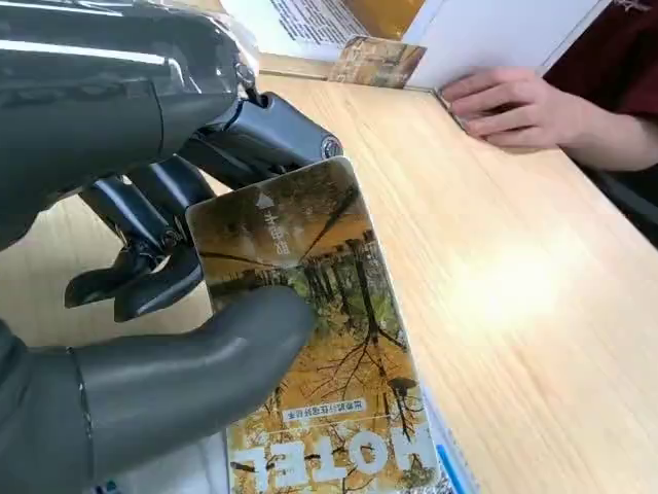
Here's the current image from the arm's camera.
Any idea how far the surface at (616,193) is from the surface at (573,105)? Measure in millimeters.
264

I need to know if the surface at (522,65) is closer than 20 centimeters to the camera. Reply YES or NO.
NO.

